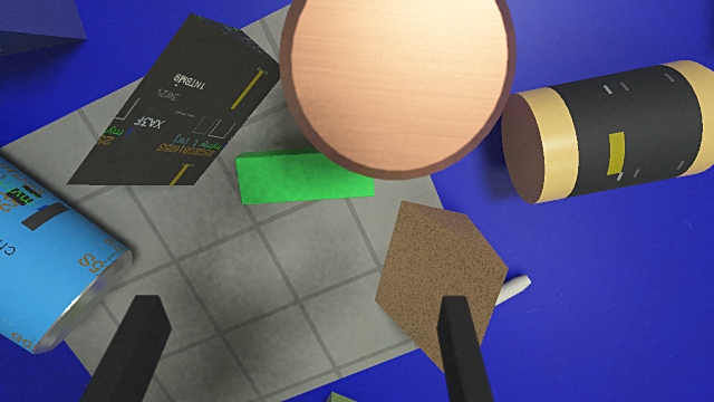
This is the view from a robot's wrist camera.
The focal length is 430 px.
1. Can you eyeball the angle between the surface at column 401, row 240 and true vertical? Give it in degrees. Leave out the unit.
29
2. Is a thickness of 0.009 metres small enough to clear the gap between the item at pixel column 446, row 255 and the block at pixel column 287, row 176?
yes
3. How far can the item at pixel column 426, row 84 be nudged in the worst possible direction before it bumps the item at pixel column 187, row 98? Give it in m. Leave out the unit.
0.015
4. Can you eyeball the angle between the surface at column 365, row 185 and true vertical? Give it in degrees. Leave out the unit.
90
